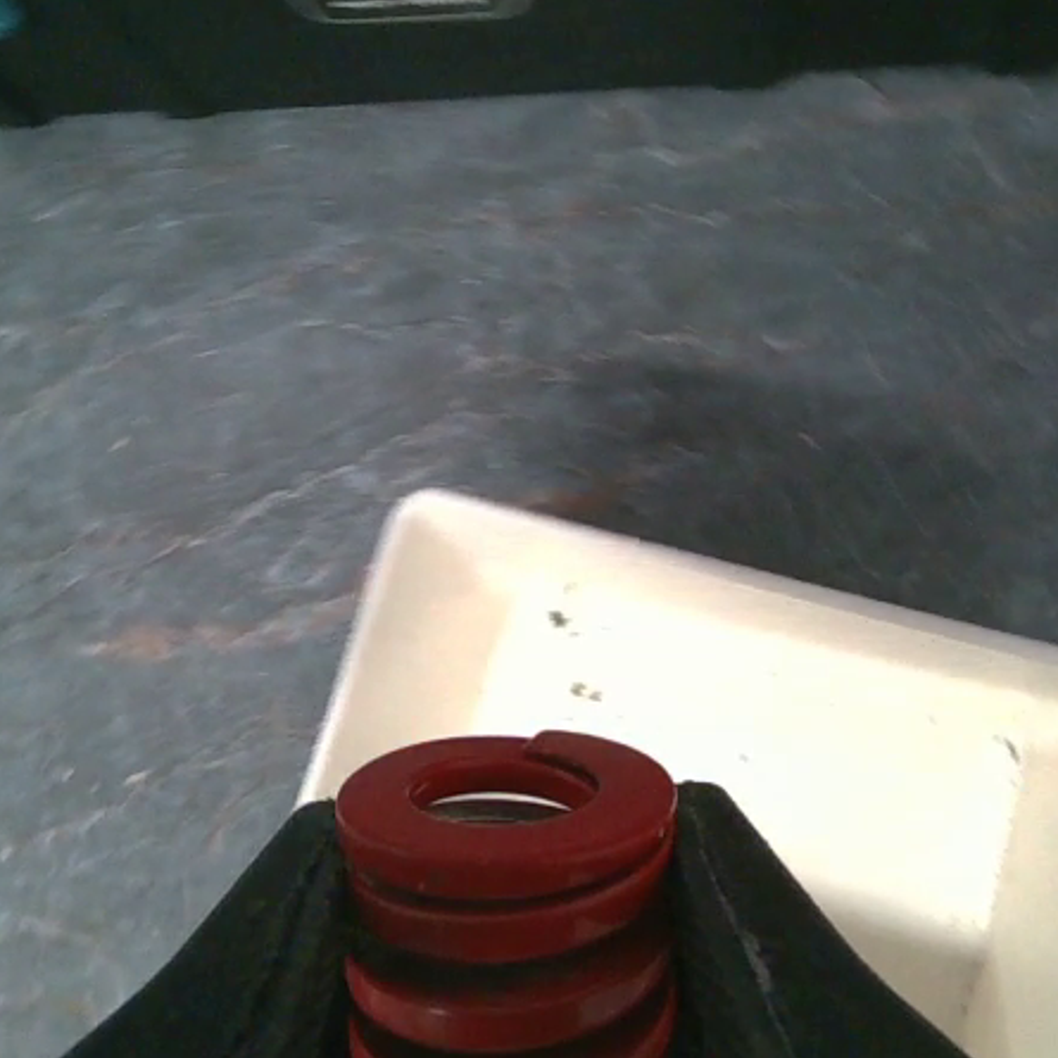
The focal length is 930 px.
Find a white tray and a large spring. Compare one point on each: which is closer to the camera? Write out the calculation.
White tray: pixel (987, 800), depth ≈ 20.4 cm
Large spring: pixel (512, 959), depth ≈ 7.6 cm
Depths: 7.6 < 20.4
Closer to the camera: large spring
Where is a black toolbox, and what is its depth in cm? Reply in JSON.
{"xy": [189, 36], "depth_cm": 26.0}
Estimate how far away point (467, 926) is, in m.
0.076
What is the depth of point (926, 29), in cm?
22.7
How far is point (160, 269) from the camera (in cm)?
30.0
